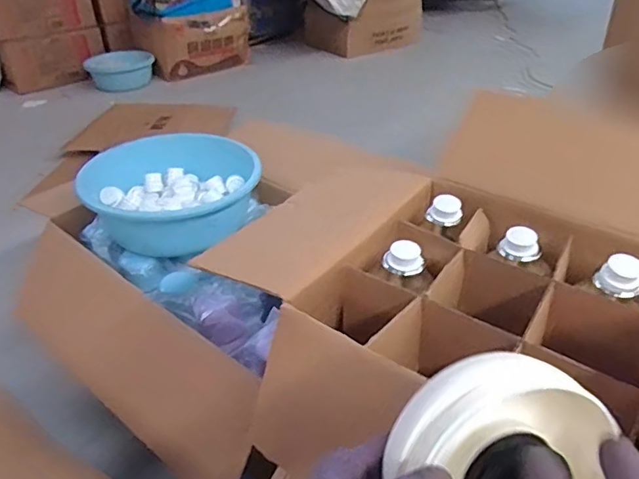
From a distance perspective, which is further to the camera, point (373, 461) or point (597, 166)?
point (597, 166)

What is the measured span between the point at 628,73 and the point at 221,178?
0.85 m

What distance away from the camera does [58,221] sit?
112.2 cm

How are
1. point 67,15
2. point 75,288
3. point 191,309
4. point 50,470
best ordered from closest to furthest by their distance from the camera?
point 50,470, point 191,309, point 75,288, point 67,15

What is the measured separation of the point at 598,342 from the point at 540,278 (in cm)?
10.0

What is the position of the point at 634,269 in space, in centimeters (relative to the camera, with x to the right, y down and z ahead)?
(37.0, 3.5, 61.1)

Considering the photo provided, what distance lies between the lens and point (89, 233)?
108.9 centimetres

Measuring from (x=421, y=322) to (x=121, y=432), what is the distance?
0.78 meters

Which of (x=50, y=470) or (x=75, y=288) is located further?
(x=75, y=288)

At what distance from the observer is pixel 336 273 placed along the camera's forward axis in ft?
2.11

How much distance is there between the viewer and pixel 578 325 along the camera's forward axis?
63.8 centimetres

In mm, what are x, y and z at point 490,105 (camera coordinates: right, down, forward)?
(258, -202, 783)

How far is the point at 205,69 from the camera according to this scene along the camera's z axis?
9.141 feet

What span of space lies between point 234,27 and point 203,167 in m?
1.81

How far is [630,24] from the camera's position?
0.98 metres

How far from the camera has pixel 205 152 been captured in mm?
1230

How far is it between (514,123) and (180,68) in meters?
2.24

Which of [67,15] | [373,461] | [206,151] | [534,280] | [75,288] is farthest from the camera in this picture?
[67,15]

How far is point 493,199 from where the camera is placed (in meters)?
0.77

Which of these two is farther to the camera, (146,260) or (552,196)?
(146,260)

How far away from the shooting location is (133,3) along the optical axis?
2.52 metres

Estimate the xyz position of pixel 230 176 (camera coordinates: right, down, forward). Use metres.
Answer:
(-0.200, -0.140, 1.163)

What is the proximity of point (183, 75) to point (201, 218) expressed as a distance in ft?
6.30
